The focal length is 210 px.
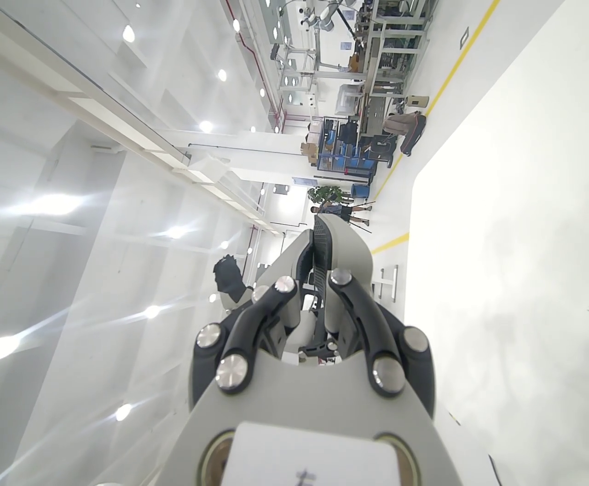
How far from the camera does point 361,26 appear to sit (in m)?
3.183

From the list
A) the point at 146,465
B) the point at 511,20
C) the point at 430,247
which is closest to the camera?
the point at 430,247

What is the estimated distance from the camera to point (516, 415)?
24.6 centimetres

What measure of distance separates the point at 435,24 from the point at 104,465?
9125 millimetres

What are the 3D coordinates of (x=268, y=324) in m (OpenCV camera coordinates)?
(-0.016, 0.036, 0.075)

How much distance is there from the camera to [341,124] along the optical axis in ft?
14.086

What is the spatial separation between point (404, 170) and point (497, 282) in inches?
116.53

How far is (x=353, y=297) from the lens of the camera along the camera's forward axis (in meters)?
0.080

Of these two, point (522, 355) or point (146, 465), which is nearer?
point (522, 355)

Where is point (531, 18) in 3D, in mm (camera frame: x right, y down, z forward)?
(1200, -1145, 1102)

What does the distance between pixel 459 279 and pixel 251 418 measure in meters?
0.456

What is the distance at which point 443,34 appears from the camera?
2.214 meters

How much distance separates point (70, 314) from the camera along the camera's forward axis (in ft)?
11.347

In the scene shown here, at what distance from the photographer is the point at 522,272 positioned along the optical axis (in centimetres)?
26.9

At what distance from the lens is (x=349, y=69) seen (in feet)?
12.551

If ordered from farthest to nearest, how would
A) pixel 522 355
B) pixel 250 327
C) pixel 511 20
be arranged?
pixel 511 20 → pixel 522 355 → pixel 250 327

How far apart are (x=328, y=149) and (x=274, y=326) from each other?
473.3 centimetres

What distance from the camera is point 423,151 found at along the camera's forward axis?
2.305m

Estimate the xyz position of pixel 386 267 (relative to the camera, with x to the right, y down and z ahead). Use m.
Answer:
(1.133, 0.610, 3.112)

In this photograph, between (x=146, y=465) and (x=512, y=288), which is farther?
(x=146, y=465)

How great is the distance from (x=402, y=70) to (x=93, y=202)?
19.711 ft

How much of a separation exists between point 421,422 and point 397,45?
4.191 metres

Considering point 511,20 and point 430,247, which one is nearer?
point 430,247
